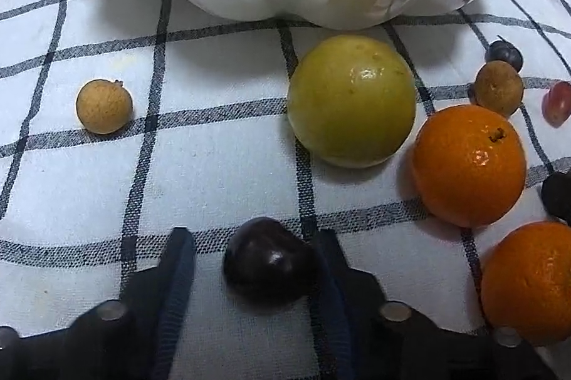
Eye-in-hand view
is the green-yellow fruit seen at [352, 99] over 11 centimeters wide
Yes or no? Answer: No
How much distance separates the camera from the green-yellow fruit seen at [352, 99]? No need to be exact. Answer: Roughly 12 centimeters from the viewpoint.
